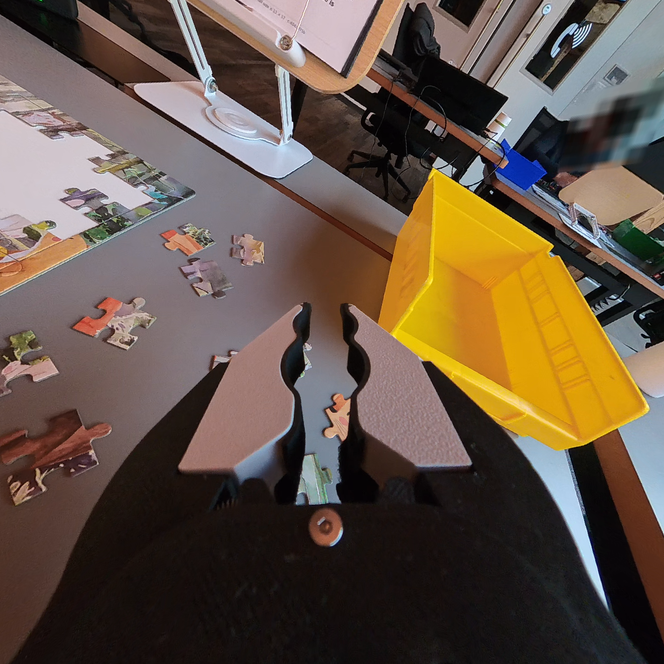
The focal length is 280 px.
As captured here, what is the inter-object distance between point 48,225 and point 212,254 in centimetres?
11.4

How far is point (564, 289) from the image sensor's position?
1.132 feet

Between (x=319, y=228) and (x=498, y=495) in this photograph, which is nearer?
(x=498, y=495)

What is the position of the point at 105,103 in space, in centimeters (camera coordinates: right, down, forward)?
(-26.6, -26.9, 32.9)

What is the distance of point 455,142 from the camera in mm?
1299

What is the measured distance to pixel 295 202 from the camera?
0.38 m

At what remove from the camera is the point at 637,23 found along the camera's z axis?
8.765 ft

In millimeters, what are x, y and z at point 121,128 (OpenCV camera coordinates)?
(-236, -227, 314)

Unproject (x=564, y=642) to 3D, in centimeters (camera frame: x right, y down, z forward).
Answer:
(3.2, 4.2, 3.9)

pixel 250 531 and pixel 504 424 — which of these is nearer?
pixel 250 531

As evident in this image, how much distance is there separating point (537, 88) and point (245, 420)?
4658 mm

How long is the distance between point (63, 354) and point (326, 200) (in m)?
0.36

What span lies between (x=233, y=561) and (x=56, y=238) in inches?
10.60

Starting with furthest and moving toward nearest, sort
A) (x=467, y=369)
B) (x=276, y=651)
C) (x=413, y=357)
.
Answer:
(x=467, y=369)
(x=413, y=357)
(x=276, y=651)

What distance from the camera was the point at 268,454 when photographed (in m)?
0.07

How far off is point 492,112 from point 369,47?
1.27 m

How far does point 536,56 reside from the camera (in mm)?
2957

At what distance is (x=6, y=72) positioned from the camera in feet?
0.95

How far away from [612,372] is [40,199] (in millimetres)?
501

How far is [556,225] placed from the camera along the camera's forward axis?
1.33 metres

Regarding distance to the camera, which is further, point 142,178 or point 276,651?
point 142,178

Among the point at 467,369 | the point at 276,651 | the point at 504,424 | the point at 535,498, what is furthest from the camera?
the point at 504,424

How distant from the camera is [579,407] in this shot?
0.864ft
